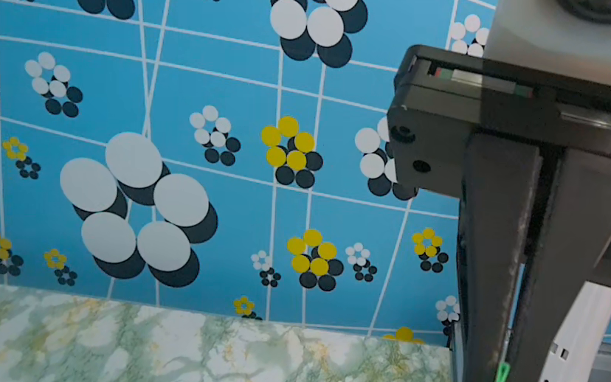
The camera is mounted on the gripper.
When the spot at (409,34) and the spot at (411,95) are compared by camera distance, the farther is the spot at (409,34).
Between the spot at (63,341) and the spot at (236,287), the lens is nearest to the spot at (63,341).
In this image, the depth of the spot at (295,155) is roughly 74.7 cm.
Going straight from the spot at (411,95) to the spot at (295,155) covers 61.2 cm.
